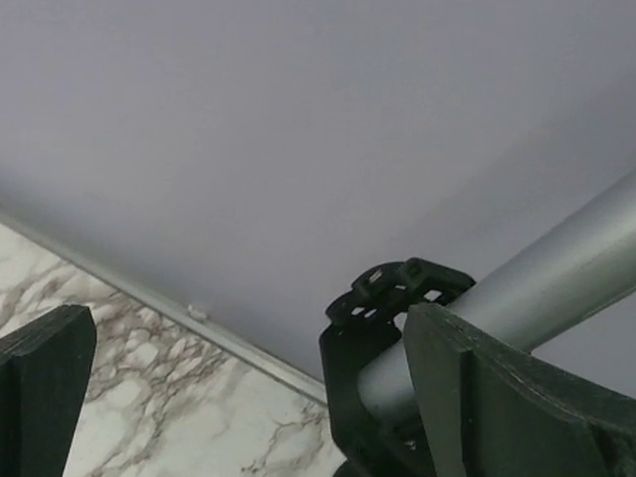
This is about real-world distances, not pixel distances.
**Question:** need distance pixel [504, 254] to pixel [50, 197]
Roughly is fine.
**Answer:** roughly 47 cm

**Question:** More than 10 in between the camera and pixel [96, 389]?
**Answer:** yep

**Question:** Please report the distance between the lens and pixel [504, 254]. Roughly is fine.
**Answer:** roughly 37 cm

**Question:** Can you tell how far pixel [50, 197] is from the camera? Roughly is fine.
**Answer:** roughly 59 cm

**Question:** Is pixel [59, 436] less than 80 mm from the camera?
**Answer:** nope

